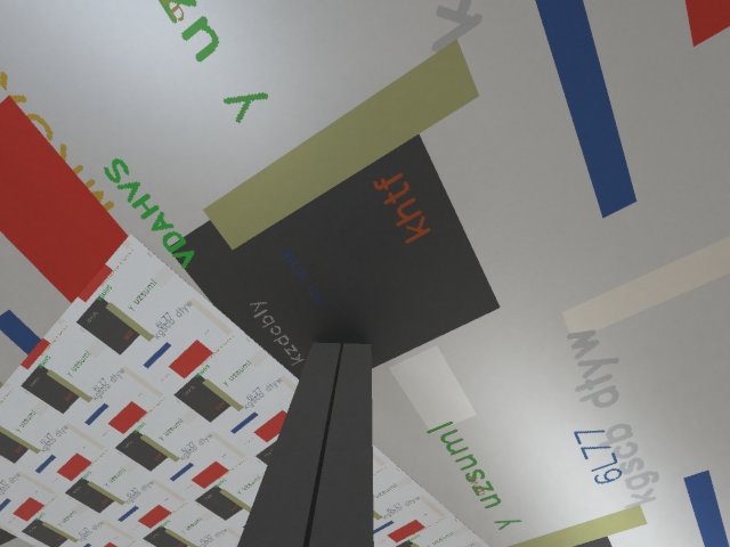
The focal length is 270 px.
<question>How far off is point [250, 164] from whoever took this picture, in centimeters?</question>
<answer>9.4</answer>
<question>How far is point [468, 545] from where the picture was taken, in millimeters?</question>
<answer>155</answer>
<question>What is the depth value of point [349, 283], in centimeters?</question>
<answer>10.7</answer>
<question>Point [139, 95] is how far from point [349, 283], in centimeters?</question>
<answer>9.5</answer>
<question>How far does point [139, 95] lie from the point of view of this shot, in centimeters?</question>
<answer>8.8</answer>
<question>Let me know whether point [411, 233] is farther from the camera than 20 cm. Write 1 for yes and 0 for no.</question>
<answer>0</answer>
